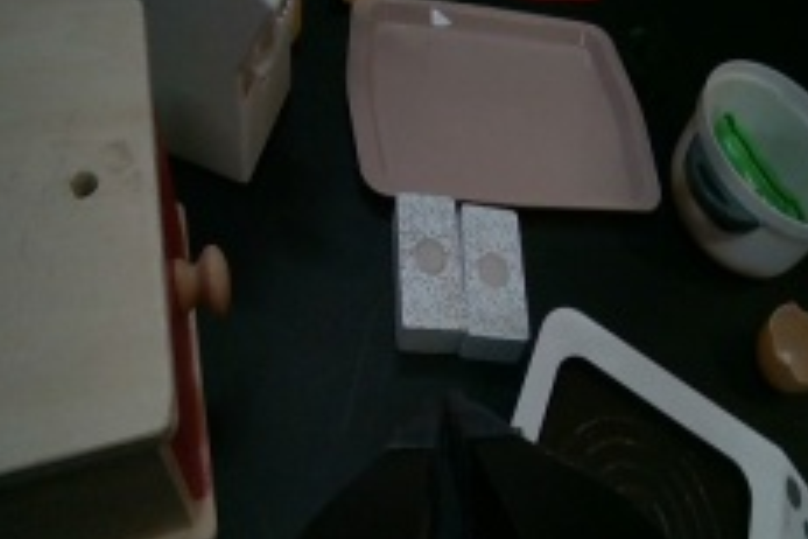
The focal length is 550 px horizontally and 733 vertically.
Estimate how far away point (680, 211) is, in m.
0.425
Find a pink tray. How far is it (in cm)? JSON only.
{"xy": [473, 103], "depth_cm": 44.8}
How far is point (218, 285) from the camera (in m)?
0.255
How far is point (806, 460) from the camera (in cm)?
36.7
